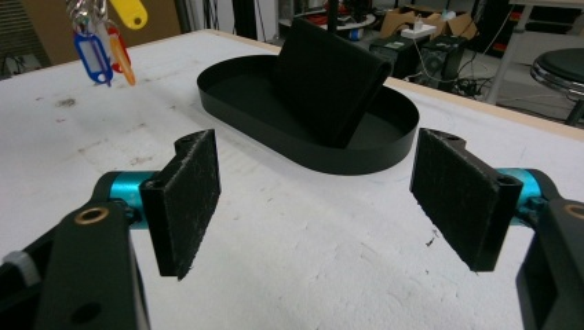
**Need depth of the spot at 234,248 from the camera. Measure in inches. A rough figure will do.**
Approximately 9 in.

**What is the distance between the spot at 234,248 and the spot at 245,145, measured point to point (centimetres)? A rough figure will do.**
It comes to 13 cm.

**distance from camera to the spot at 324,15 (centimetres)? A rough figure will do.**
Around 282 cm.

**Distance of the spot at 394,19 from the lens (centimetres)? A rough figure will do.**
I'd estimate 237 cm.

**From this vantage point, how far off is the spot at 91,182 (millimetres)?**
It's 278 mm away.

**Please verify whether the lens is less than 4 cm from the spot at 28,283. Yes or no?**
No.

